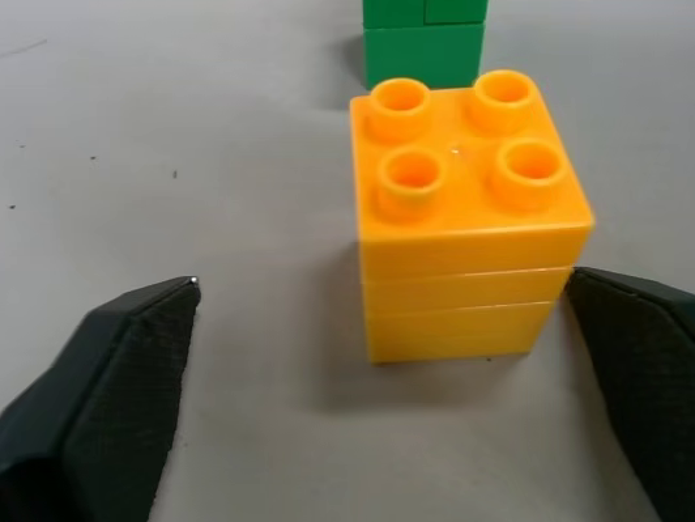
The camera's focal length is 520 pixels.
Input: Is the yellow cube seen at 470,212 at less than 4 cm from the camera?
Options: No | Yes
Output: No
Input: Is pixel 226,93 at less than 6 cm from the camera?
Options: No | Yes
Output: No
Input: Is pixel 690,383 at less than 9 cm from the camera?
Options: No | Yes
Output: Yes
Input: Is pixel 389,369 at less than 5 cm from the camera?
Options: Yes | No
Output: No
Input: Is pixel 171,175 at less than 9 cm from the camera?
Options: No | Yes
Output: No
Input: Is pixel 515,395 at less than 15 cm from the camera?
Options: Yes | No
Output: Yes
